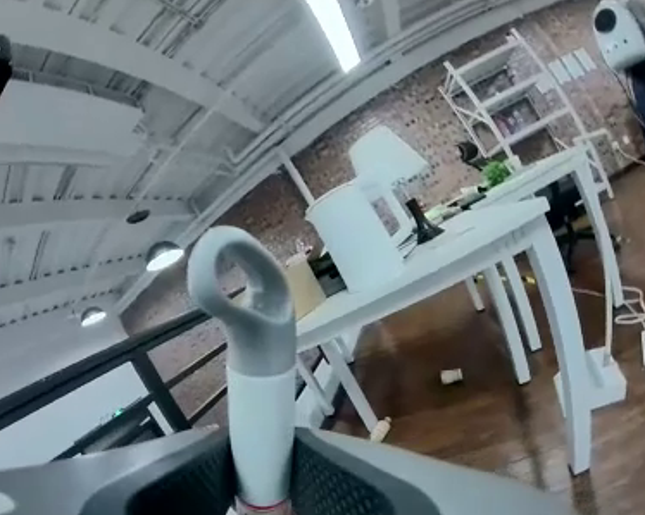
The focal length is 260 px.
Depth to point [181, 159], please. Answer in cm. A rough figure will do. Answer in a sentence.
Point [181, 159] sits 265 cm from the camera.
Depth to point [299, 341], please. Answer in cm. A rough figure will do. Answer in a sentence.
Point [299, 341] sits 62 cm from the camera.
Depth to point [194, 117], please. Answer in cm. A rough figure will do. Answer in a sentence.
Point [194, 117] sits 247 cm from the camera.
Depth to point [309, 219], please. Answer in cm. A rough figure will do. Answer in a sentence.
Point [309, 219] sits 62 cm from the camera.
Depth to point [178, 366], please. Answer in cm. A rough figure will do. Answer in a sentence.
Point [178, 366] sits 470 cm from the camera.
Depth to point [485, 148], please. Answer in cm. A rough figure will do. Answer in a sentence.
Point [485, 148] sits 295 cm from the camera.
